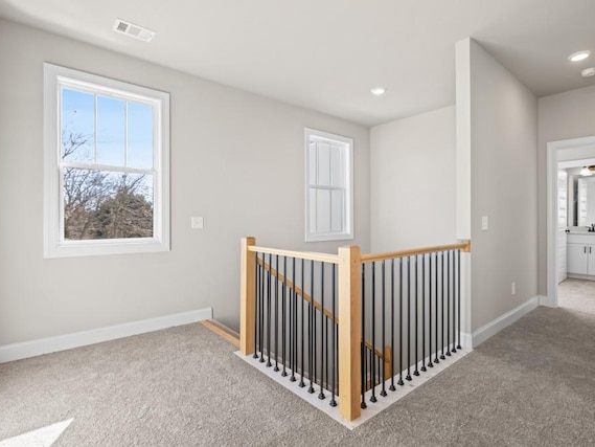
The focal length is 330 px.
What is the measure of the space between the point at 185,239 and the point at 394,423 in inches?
96.3

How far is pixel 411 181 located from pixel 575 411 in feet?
11.4

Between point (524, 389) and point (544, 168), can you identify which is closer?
point (524, 389)

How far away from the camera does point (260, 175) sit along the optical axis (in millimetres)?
3936

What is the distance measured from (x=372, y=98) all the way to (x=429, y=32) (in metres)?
1.48

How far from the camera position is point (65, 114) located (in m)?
2.72

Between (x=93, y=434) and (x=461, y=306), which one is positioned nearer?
(x=93, y=434)

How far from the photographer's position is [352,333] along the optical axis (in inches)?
68.4

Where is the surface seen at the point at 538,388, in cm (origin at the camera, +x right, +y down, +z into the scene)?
(149, 103, 207)

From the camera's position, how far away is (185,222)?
3307 millimetres

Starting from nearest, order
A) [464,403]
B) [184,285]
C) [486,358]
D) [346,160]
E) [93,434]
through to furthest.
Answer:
1. [93,434]
2. [464,403]
3. [486,358]
4. [184,285]
5. [346,160]

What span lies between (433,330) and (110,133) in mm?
3832

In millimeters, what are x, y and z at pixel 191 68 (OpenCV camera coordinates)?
(-1042, -1526, 3237)

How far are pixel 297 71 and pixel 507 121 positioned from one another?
2179 millimetres

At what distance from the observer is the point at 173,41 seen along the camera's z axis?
274cm

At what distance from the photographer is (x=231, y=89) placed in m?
3.69

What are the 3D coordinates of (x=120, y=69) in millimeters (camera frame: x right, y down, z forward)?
(-1587, -1380, 2940)

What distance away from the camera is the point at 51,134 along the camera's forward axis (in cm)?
258

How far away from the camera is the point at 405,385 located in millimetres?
2098

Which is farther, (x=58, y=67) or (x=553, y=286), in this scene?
(x=553, y=286)

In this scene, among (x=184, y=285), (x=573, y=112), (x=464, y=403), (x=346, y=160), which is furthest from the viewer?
(x=346, y=160)

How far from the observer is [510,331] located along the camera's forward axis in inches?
124

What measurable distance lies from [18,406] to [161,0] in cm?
266
